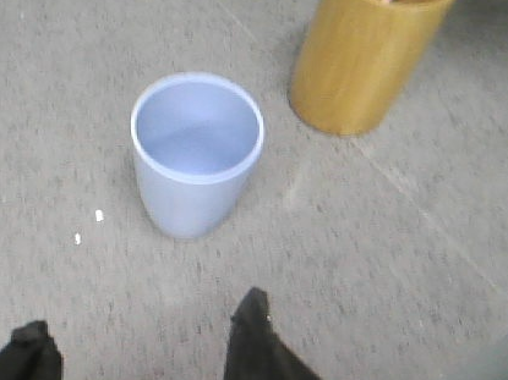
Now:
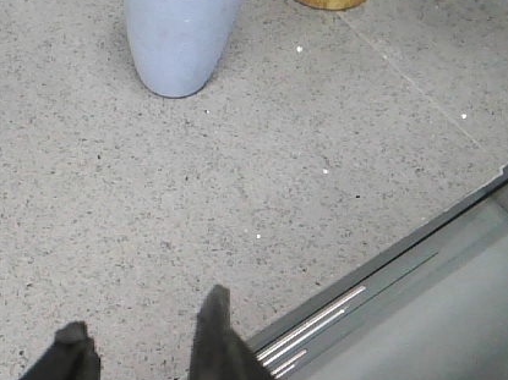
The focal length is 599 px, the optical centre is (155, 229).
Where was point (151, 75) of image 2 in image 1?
[163, 224]
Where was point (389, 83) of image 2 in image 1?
[405, 219]
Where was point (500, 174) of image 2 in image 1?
out of view
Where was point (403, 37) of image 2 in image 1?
[418, 165]
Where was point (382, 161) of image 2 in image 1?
[399, 310]
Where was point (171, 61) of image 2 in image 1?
[184, 220]
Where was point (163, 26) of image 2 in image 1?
[175, 199]
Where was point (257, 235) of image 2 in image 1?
out of view
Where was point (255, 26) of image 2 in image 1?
[267, 155]
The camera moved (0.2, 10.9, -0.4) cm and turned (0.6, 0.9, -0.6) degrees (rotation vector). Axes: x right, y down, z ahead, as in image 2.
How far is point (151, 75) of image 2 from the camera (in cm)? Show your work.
In image 1: (163, 224)
Lens distortion: small
With the camera's turn undone = (163, 224) rotated by (-0.6, -0.9, 0.6) degrees = (154, 230)
Shift in y = 230 - 75 = 155 px
Pixels from centre = 230 - 229 = 1 px
Depth = (focal length * move down - pixels from centre * move ahead) / shift = (599 * 10.9 - 1 * (-0.4)) / 155 = (6529.1 - (-0.4)) / 155 = 6529.5 / 155 = 42.1 cm
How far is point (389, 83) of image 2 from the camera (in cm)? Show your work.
In image 1: (405, 219)
Lens distortion: small
With the camera's turn undone = (405, 219) rotated by (-0.6, -0.9, 0.6) degrees = (394, 228)
Shift in y = 228 - 83 = 145 px
Pixels from centre = 228 - 229 = -1 px
Depth = (focal length * move down - pixels from centre * move ahead) / shift = (599 * 10.9 - (-1) * (-0.4)) / 145 = (6529.1 - 0.4) / 145 = 6528.7 / 145 = 45.0 cm
